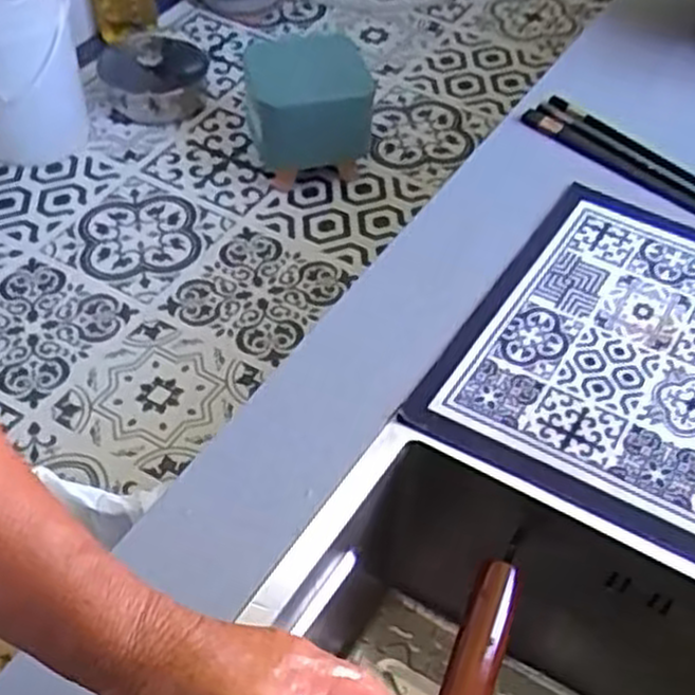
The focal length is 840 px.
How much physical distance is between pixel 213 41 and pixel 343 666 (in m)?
2.505

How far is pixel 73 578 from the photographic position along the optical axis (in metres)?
0.322

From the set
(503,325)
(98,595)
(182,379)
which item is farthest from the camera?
(182,379)

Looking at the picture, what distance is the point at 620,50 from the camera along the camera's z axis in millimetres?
924

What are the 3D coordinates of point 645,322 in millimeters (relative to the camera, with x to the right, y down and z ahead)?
(224, -13, 659)

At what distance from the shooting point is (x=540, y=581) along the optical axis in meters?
0.654

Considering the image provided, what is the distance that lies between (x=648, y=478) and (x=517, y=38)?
237.2 cm

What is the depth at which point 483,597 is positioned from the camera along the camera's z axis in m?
0.541

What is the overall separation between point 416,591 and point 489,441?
0.179 m

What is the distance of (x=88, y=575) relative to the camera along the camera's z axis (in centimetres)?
32.5

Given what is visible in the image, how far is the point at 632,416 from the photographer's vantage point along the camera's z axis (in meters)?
0.592

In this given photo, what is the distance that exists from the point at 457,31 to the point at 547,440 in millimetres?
2375

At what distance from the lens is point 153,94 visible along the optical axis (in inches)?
89.50

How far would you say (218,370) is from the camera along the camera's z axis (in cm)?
172.7

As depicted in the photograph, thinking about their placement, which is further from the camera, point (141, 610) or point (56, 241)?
point (56, 241)

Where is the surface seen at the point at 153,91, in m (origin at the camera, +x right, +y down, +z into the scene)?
(-0.499, -0.625, 2.286)

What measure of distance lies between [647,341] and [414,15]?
7.652 feet

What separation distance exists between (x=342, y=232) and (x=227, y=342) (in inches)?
17.09

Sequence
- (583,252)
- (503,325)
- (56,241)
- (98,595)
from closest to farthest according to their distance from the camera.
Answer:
(98,595) < (503,325) < (583,252) < (56,241)

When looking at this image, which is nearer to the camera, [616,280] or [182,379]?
[616,280]

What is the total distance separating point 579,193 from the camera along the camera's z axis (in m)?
0.766

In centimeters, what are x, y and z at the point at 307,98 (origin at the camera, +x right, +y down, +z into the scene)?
(-9.8, -54.7, 207.6)

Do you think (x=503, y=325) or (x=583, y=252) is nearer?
(x=503, y=325)
